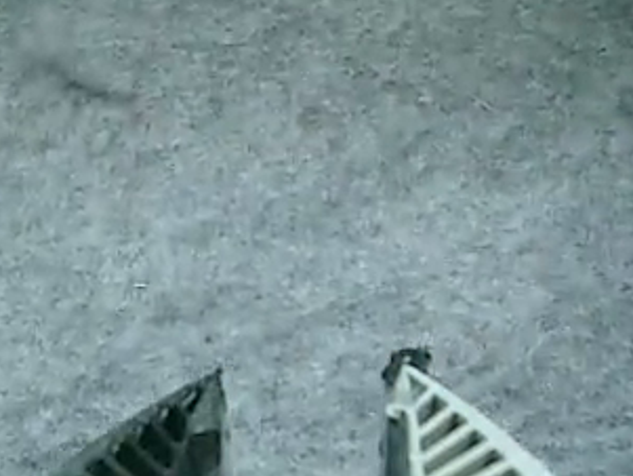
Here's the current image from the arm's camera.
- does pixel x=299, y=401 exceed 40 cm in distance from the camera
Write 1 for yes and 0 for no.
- 0
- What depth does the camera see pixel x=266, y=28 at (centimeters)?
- around 27 cm
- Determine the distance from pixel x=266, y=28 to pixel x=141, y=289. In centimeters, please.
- around 9 cm
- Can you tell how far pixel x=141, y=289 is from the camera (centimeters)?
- around 23 cm
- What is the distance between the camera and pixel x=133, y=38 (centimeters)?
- around 27 cm
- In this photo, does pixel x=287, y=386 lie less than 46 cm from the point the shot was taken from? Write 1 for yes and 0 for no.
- 1
